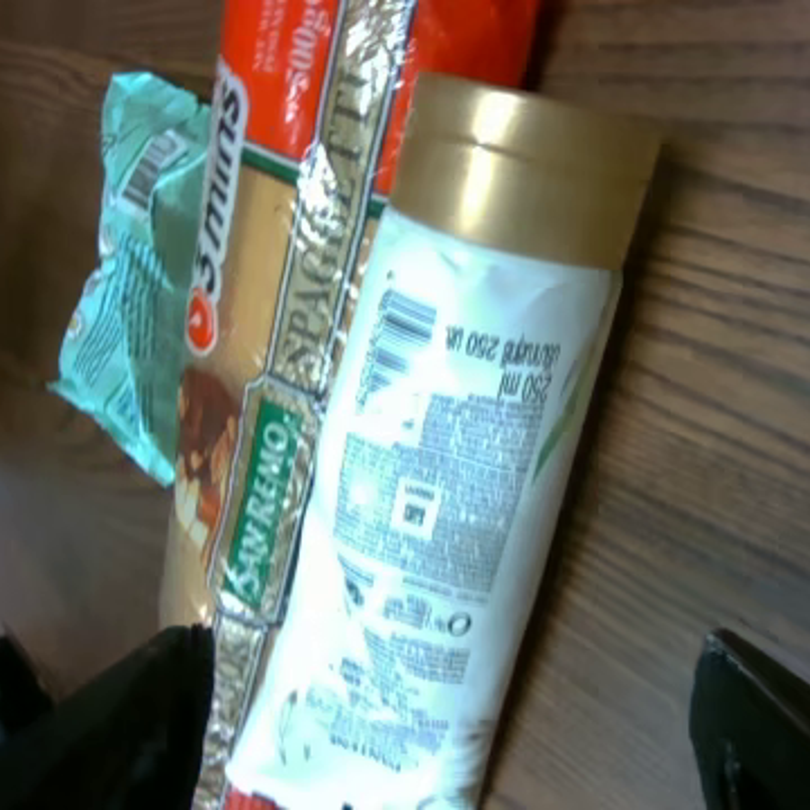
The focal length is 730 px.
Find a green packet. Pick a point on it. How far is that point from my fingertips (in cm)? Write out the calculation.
Where the fingertips would meet: pixel (446, 670), depth ≈ 9.5 cm
Green packet: pixel (122, 349), depth ≈ 25.7 cm
Ahead = object depth − fingertip depth = 25.7 − 9.5 = 16.2 cm
Right of the fingertips ≈ -11.5 cm
Down from the fingertips ≈ -5.3 cm
Distance = √(ahead² + right² + down²) = √(16.2² + (-11.5)² + (-5.3)²) = 20.6 cm
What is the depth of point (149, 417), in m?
0.249
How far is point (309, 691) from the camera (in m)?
0.195
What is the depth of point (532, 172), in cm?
12.6
